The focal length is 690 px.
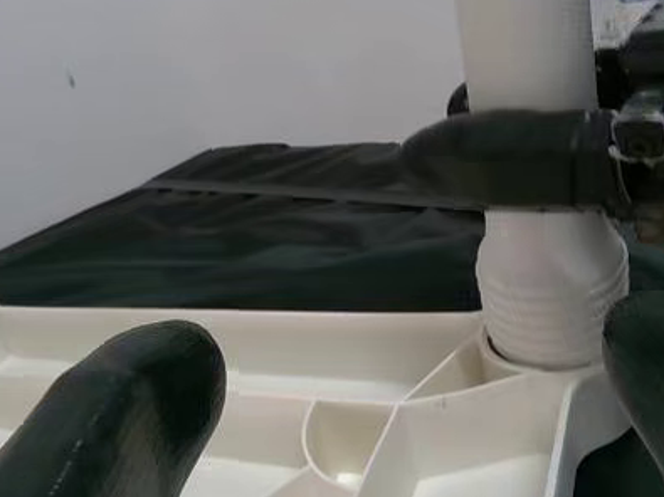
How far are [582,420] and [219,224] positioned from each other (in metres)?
0.316

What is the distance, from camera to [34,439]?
6.8 centimetres

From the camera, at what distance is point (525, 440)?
0.223 m

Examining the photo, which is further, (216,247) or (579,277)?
(216,247)

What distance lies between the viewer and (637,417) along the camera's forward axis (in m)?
0.093

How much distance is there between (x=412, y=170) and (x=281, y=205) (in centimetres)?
27.6

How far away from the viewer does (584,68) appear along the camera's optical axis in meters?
0.201

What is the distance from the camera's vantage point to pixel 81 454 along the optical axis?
0.066 meters

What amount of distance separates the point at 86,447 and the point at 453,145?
0.517ft

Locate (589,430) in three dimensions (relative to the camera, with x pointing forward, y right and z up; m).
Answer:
(0.220, 0.083, -0.059)

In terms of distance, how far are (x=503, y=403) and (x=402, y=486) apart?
0.139ft

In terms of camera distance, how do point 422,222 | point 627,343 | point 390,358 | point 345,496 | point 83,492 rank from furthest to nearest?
1. point 422,222
2. point 390,358
3. point 345,496
4. point 627,343
5. point 83,492

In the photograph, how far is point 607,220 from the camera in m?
0.227

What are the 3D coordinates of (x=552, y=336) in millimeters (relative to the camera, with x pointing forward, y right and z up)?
(229, 74, -30)

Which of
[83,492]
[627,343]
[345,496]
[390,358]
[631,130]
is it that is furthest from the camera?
[390,358]

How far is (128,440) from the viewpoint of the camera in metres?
0.073

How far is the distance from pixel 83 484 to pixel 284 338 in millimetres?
224

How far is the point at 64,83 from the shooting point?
574 millimetres

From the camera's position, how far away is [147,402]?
0.079 meters

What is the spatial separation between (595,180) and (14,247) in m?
0.478

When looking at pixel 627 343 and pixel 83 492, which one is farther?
pixel 627 343

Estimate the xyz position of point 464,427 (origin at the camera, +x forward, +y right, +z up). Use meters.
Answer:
(0.226, 0.044, -0.059)
